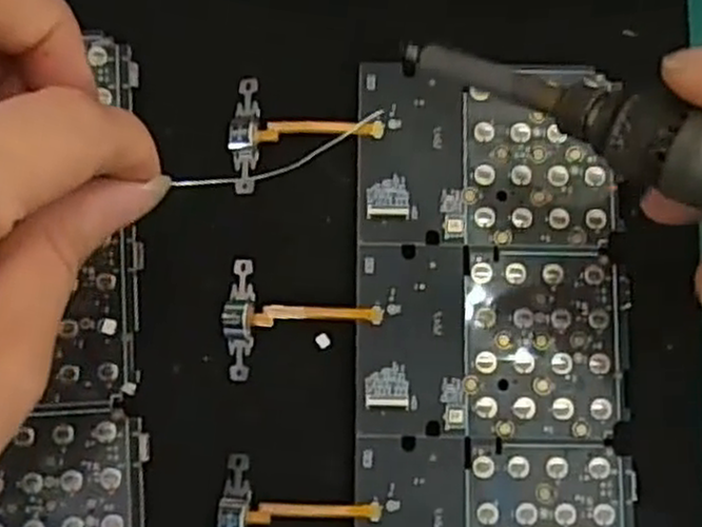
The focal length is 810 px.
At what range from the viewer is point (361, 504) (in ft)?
0.766

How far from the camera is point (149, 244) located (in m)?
0.239

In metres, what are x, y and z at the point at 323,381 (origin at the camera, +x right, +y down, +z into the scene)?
(-0.008, 0.035, 0.240)

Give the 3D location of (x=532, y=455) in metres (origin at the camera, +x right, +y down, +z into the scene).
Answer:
(0.052, 0.055, 0.236)

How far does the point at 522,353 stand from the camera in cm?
23.9

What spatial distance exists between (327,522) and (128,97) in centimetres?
13.8

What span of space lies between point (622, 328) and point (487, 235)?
0.048 m

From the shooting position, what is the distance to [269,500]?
23.5cm

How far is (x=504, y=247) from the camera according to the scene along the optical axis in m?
0.241

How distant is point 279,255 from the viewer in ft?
0.790

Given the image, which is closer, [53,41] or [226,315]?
[53,41]

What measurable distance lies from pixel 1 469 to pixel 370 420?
10.7cm

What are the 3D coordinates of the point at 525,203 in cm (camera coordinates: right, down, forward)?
(5.2, -1.8, 24.2)

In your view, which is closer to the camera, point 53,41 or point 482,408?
point 53,41

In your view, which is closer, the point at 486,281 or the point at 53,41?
the point at 53,41

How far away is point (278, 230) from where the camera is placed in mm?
242

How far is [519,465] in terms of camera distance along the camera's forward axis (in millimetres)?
236

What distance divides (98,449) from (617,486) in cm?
15.0

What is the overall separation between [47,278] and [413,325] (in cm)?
11.0

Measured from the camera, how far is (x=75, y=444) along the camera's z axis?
23.1cm

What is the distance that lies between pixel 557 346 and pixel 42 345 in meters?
0.145
